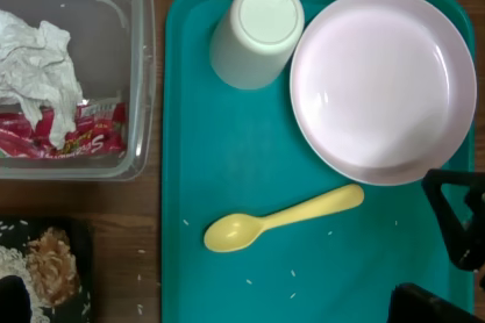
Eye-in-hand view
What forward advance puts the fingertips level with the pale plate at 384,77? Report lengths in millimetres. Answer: Estimated 305 millimetres.
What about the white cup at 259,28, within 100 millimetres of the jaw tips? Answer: No.
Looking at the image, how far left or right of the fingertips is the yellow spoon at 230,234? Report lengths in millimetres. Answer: 19 millimetres right, more or less.
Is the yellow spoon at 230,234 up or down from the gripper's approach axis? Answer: It's down in the gripper's frame.
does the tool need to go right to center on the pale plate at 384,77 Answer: Yes.
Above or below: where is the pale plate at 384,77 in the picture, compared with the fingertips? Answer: The pale plate at 384,77 appears above the fingertips in the picture.
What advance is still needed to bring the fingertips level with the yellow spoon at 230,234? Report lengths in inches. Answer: 8 inches more.
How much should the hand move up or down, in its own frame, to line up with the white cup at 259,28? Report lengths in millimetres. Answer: Move the gripper 40 millimetres up.
